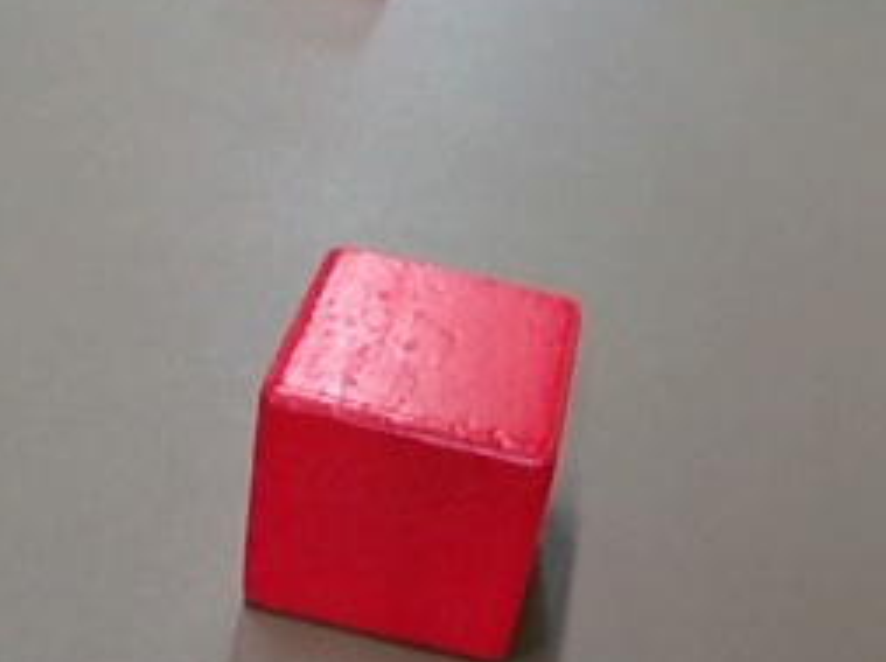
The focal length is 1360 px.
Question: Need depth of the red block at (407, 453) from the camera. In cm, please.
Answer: 22.2

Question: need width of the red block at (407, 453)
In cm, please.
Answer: 4.9

